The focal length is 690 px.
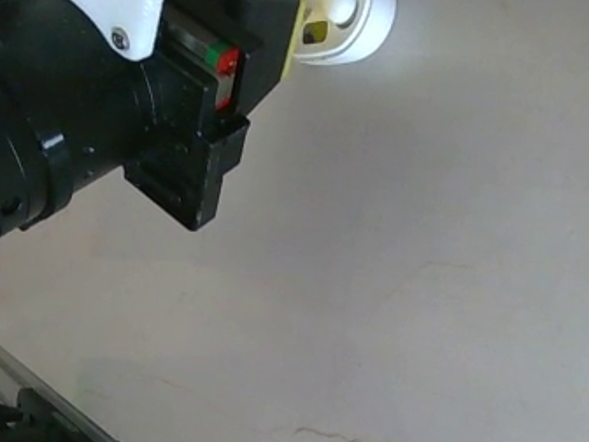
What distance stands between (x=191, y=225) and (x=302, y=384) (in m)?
0.10

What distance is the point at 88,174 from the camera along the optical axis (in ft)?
0.65

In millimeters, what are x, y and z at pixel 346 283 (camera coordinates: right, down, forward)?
(21, 25, 276)

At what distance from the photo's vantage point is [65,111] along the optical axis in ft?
0.61

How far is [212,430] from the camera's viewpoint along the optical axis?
346 mm

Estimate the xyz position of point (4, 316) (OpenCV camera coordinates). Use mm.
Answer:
(-276, 92, 663)

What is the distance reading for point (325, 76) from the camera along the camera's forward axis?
0.980 ft

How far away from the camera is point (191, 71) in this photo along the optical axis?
0.631ft

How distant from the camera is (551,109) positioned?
0.685 feet

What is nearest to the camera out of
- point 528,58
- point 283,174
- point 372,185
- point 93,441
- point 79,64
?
point 79,64

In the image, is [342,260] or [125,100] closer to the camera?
[125,100]

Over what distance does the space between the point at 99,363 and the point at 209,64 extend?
0.33m

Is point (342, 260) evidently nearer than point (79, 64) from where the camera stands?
No

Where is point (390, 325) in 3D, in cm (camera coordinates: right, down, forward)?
(3.6, 3.9, 25.4)

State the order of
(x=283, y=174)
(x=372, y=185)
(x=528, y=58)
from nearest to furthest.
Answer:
(x=528, y=58), (x=372, y=185), (x=283, y=174)

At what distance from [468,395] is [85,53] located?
0.513 ft

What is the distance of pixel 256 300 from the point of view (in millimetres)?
326

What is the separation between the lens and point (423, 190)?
0.25 meters

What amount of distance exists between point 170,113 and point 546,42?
11.6 centimetres

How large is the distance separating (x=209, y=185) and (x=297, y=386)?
118 mm

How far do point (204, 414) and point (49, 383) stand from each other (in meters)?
0.24

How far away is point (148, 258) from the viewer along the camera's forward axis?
16.58 inches
